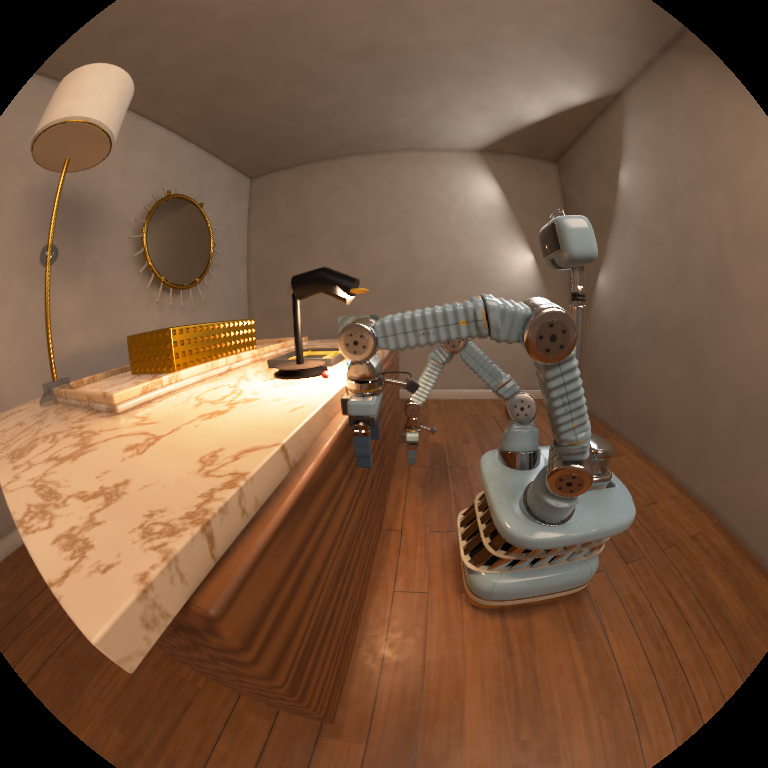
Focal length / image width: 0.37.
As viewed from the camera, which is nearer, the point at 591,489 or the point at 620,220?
the point at 591,489

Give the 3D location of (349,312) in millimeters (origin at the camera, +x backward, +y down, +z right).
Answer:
(-2958, -770, -372)

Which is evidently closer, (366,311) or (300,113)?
(300,113)

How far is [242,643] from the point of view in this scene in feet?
0.53

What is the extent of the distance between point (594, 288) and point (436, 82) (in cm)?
229.7

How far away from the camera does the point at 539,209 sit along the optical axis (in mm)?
2368

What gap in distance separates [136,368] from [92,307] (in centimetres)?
112.5

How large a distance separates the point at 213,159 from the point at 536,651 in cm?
418.4

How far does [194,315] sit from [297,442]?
8.393 ft

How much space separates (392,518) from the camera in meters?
1.21

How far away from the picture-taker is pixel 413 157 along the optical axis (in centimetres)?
241.3

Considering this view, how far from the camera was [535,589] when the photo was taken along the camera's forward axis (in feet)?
2.03

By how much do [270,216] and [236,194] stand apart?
537mm

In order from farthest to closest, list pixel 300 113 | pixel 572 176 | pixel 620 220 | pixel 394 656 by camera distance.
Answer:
1. pixel 572 176
2. pixel 300 113
3. pixel 620 220
4. pixel 394 656

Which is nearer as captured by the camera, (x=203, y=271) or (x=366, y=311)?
(x=203, y=271)

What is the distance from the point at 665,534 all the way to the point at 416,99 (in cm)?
337.6

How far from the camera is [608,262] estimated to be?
1762mm

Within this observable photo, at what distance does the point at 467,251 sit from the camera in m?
2.63

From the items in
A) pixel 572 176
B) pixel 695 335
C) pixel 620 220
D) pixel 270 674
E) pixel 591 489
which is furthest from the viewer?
pixel 572 176

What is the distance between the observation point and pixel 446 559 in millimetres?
937

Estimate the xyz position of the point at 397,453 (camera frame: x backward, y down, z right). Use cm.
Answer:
(-183.8, 46.3, 9.0)

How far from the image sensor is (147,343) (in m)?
0.76

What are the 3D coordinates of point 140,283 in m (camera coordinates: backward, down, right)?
(-1.511, -0.780, -1.889)
